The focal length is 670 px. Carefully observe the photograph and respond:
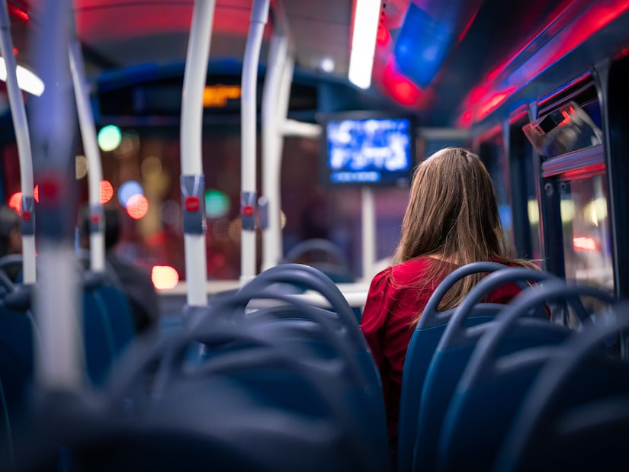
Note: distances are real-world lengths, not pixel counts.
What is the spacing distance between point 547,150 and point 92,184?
3.86 m

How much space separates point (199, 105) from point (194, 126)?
0.34 ft

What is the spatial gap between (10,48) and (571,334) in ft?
8.25

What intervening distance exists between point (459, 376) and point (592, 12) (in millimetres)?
1416

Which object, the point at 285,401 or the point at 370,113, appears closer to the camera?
the point at 285,401

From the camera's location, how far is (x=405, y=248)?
2353mm

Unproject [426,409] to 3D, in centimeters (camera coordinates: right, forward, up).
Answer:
(26, 152, -40)

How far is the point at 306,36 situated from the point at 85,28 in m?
1.90

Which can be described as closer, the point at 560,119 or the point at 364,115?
the point at 560,119

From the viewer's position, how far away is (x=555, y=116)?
2703 millimetres

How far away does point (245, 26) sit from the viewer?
19.2 feet

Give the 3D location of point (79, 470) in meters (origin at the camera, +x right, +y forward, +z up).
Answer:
(-0.29, 0.83, -0.29)

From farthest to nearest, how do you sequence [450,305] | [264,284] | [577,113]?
[577,113], [450,305], [264,284]

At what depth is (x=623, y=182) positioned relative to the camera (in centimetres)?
222

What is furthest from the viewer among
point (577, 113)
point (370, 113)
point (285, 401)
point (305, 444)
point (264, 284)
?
point (370, 113)

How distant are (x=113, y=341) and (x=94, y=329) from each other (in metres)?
0.18

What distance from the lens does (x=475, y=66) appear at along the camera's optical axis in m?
3.92

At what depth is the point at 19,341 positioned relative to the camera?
9.40ft

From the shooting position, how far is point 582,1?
230cm

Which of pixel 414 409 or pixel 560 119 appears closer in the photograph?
pixel 414 409

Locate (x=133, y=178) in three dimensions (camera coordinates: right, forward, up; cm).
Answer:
(-213, 784, 68)

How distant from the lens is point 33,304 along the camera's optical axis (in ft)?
9.58

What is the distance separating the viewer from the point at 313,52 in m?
6.28
